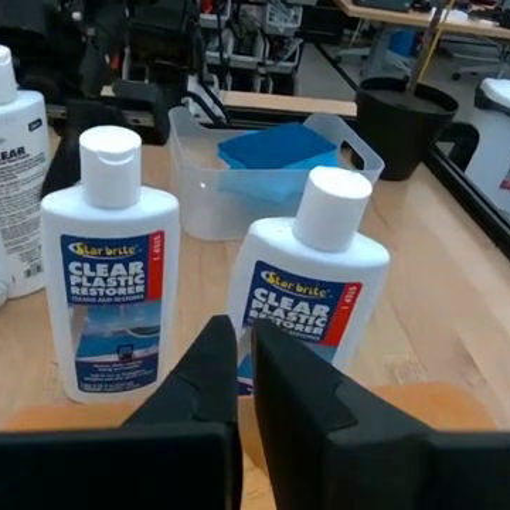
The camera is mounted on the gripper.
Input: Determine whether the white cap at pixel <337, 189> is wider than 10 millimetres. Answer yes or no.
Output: yes
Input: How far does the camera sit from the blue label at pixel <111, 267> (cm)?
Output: Roughly 22.4 centimetres from the viewpoint.
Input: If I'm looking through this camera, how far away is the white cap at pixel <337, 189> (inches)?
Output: I'd estimate 7.4 inches.
